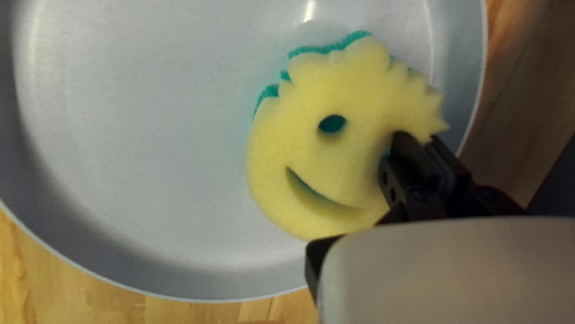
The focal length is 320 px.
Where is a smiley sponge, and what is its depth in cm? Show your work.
Location: (323, 150)
Edge pixels: (275, 223), (394, 58)
Size in the image = sqrt((394 - 275)^2 + (223 - 58)^2) = 203 px
True size: about 9.7 cm
Depth = focal length * true size / size in the image = 320 * 9.7 / 203 = 15.3 cm
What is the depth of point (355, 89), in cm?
13.7
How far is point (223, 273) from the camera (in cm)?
22.0
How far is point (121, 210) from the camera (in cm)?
18.9
